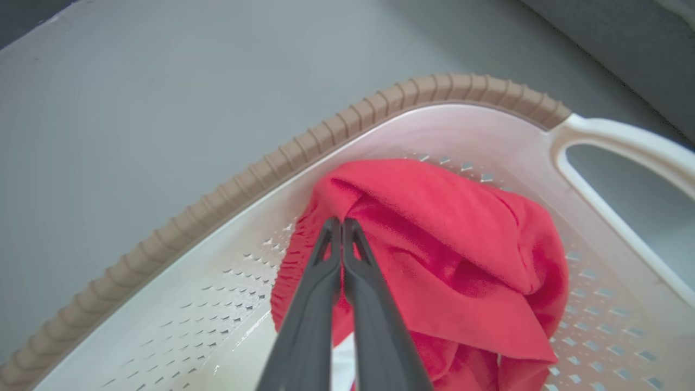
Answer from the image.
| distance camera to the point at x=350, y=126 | 0.123 m |
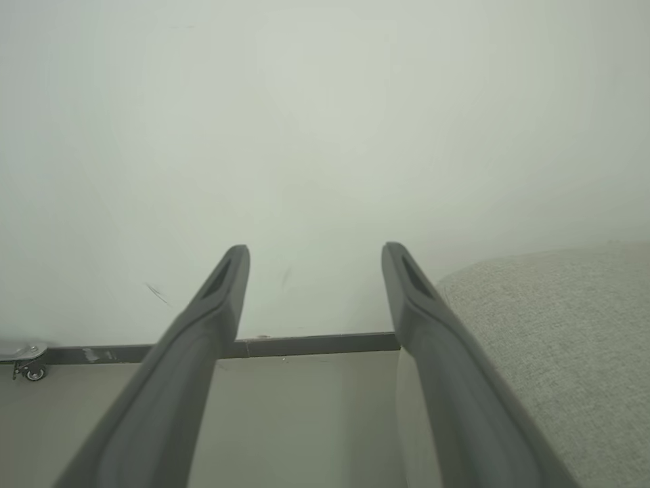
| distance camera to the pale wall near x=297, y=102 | 0.530 m |
